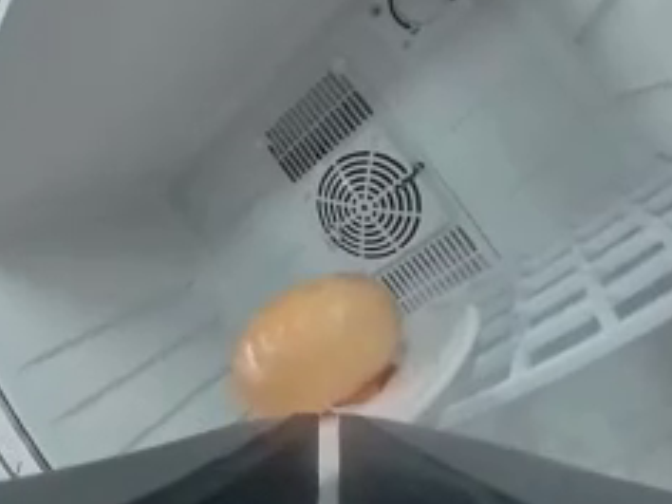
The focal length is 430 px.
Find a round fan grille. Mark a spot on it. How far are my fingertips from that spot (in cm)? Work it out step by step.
Where the fingertips would meet: pixel (308, 405), depth ≈ 10.7 cm
Round fan grille: pixel (365, 200), depth ≈ 31.7 cm
Forward = object depth − fingertip depth = 31.7 − 10.7 = 21.0 cm
Right of the fingertips ≈ 3.0 cm
Down from the fingertips ≈ -5.5 cm
Total distance = √(forward² + right² + down²) = √(21.0² + 3.0² + (-5.5)²) = 21.9 cm
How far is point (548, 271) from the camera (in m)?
0.204
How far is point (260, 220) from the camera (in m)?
0.359
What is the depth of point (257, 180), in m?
0.353
